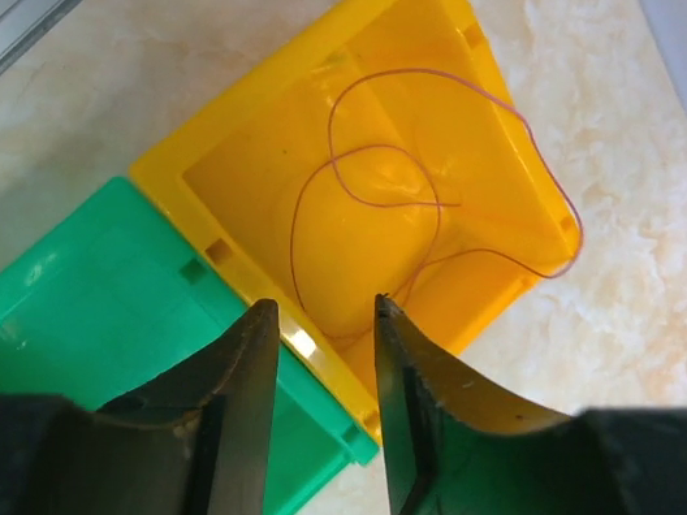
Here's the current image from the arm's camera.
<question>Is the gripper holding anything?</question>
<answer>No, its fingers are apart with nothing gripped between them.</answer>
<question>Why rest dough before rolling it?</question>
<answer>Resting relaxes the gluten, so the dough rolls out more easily without springing back.</answer>
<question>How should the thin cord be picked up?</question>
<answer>Pinch one strand gently and lift slowly so the loops don't snag or tangle.</answer>
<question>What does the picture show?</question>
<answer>A black two-fingered gripper is above a speckled beige surface with two open plastic bins, one of which has a thin reddish wire or cord looped in it.</answer>
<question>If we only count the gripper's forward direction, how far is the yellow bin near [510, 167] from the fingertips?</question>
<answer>75 millimeters.</answer>
